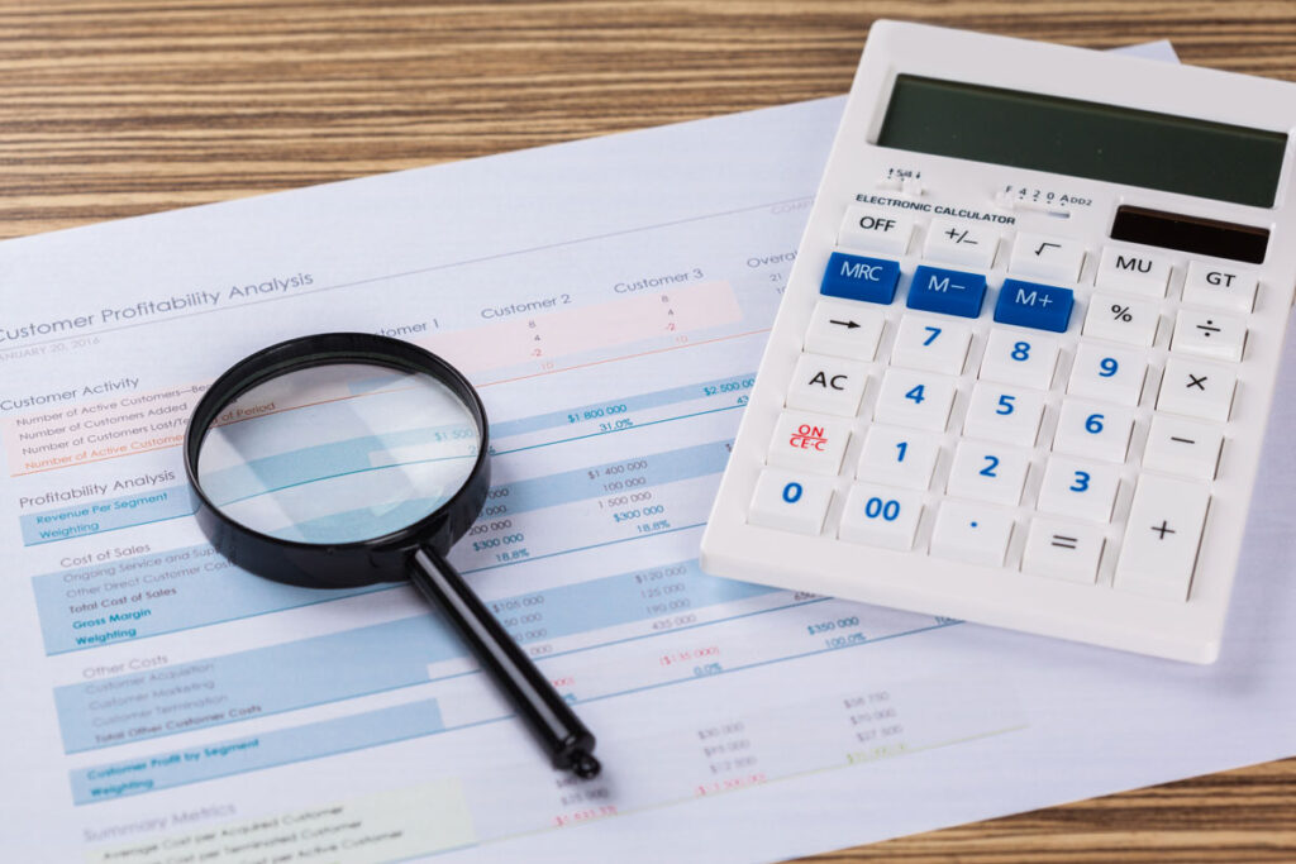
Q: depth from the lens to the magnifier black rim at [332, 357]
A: ~47.7 centimetres
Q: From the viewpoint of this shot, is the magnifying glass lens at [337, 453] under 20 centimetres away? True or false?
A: False
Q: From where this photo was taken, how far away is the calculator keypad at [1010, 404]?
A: ~46.2 centimetres
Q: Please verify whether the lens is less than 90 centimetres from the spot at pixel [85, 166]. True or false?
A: True
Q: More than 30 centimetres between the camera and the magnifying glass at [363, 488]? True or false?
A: True
